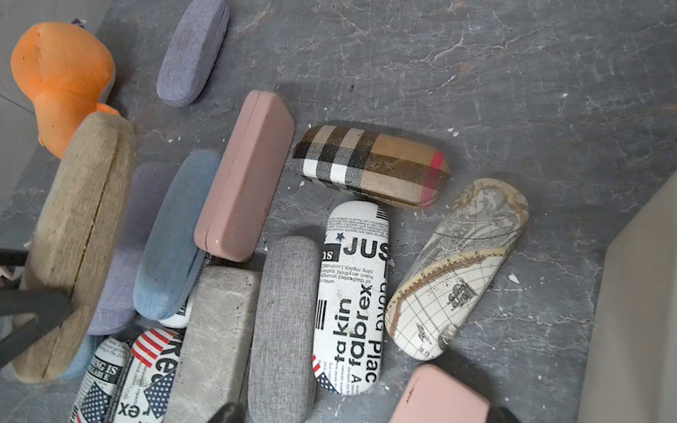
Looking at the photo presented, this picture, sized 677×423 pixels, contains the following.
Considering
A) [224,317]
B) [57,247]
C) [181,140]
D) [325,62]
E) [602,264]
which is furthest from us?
[181,140]

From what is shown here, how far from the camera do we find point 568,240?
274 mm

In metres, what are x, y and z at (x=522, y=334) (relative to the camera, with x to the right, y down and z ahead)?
(0.151, 0.094, 0.265)

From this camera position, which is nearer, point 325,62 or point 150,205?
point 150,205

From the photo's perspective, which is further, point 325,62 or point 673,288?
point 325,62

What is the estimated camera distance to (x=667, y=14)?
0.999 ft

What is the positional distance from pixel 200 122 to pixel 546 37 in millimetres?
421

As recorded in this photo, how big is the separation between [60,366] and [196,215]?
0.488 feet

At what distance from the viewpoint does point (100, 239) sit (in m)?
0.237

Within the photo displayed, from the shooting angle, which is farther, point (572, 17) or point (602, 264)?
point (572, 17)

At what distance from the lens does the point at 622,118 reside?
29.0 cm

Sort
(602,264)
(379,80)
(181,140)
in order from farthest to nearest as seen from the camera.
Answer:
(181,140)
(379,80)
(602,264)

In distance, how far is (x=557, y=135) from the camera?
30.5 centimetres

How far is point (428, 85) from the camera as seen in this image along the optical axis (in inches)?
14.61

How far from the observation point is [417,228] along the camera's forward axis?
12.79 inches

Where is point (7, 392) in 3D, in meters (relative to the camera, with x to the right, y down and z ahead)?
(-0.391, 0.203, 0.439)

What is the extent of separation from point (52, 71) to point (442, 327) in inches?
22.38

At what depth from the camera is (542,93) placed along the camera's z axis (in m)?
0.323

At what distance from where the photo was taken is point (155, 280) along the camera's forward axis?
0.332 metres

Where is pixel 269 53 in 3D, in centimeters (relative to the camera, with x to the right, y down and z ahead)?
(-8.8, -19.3, 47.1)

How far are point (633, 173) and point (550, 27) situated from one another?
0.164 meters

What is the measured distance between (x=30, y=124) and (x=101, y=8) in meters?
0.242

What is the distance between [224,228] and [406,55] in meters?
0.265
